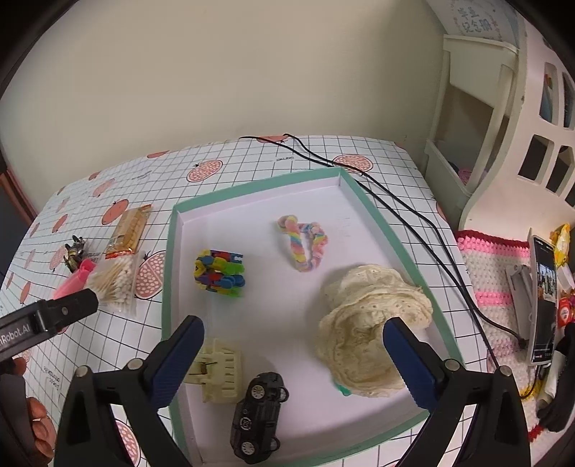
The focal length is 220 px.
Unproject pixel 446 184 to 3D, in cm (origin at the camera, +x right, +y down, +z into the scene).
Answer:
(30.4, -13.6, 34.0)

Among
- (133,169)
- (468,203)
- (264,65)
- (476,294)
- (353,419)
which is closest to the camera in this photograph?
(353,419)

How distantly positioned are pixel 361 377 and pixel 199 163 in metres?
0.42

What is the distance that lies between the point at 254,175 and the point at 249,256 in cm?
16.0

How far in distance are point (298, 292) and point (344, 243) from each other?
7.6 centimetres

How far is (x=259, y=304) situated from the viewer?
19.8 cm

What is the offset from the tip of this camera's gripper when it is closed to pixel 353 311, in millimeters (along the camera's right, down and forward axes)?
(40, 3, 12)

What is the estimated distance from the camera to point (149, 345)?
0.17 metres

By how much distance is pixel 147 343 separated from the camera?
176 mm

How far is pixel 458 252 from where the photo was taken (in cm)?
22.0

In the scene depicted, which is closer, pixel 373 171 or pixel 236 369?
pixel 236 369

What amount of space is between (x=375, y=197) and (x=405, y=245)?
8.5 centimetres

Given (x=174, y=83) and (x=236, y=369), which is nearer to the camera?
(x=236, y=369)

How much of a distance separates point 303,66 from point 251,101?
0.450 ft

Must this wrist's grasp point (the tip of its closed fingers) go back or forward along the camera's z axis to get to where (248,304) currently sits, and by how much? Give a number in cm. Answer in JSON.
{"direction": "forward", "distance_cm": 6.9}

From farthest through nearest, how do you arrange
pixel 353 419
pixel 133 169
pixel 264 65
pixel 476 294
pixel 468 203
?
pixel 133 169, pixel 264 65, pixel 468 203, pixel 476 294, pixel 353 419

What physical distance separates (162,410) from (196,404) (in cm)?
3.9

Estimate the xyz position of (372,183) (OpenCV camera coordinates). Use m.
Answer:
(0.121, -0.105, 0.303)

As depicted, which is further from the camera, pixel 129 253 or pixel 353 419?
pixel 129 253

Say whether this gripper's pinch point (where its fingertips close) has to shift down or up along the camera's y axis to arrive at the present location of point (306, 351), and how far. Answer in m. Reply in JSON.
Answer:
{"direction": "down", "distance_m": 0.045}

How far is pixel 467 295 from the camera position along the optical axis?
0.597 feet

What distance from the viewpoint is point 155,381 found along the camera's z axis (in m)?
0.06

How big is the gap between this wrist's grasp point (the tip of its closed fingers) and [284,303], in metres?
0.07

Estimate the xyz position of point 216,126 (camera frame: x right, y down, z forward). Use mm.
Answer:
(-173, -295, 432)

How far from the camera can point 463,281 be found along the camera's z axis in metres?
0.19

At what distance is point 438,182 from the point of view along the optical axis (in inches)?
14.75

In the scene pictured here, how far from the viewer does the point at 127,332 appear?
0.18 meters
